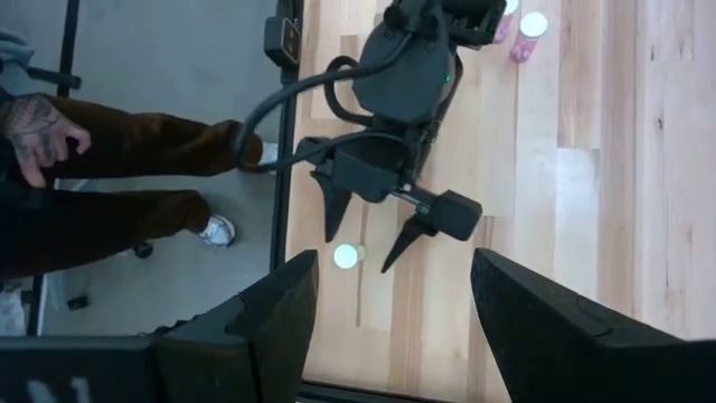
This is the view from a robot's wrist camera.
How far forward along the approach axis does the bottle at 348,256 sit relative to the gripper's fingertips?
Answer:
~24.7 cm
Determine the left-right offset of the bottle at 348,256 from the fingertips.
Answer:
2.5 cm to the left
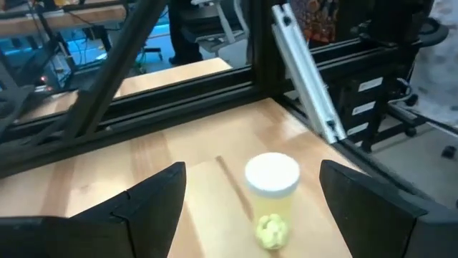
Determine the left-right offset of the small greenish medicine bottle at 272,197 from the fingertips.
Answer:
0.9 cm to the right
